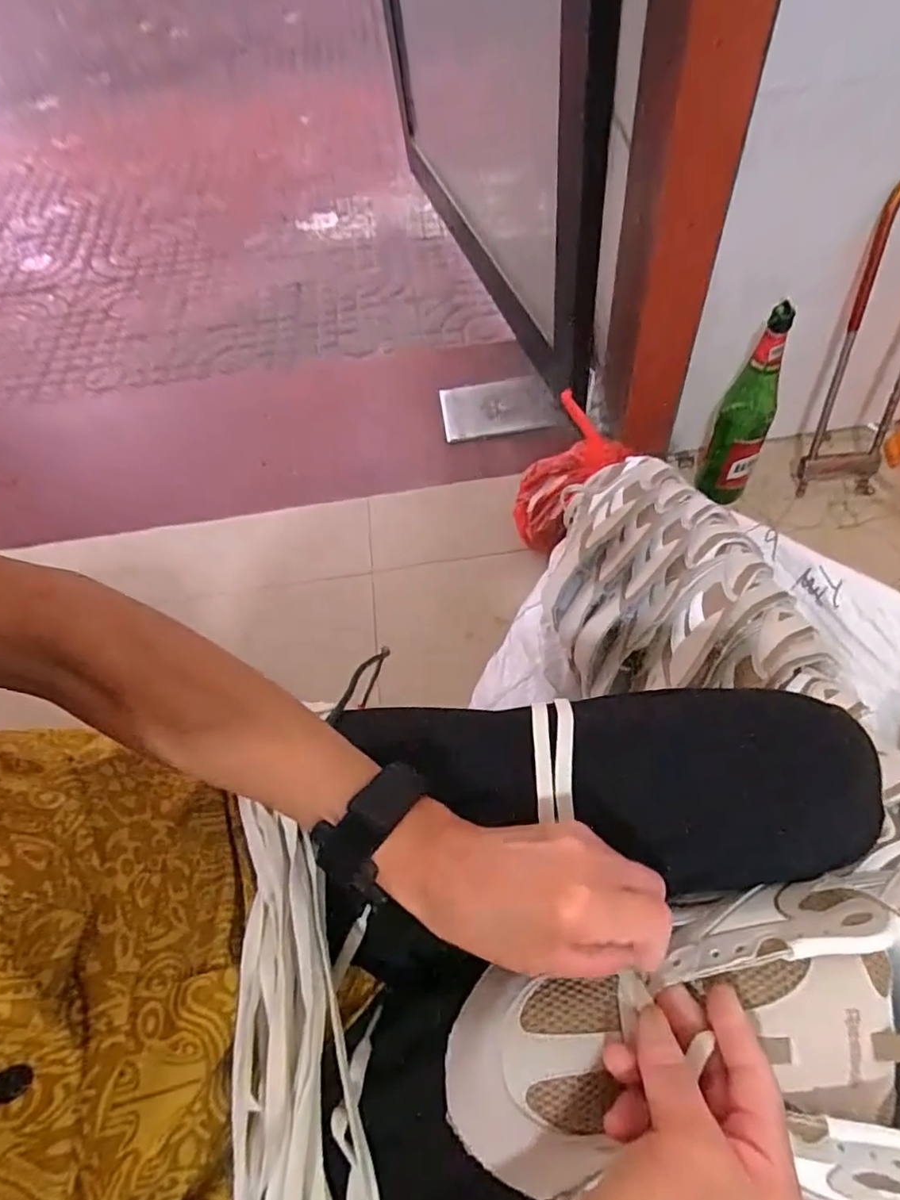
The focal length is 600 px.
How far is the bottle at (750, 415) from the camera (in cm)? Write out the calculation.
Opposite edges: (790, 301), (710, 499)
Physical size ~ 28.3 cm
Apparent size = sqrt((790 - 710)**2 + (499 - 301)**2) = 214 px
Depth = focal length * physical size / apparent size = 600 * 28.3 / 214 = 79.3 cm
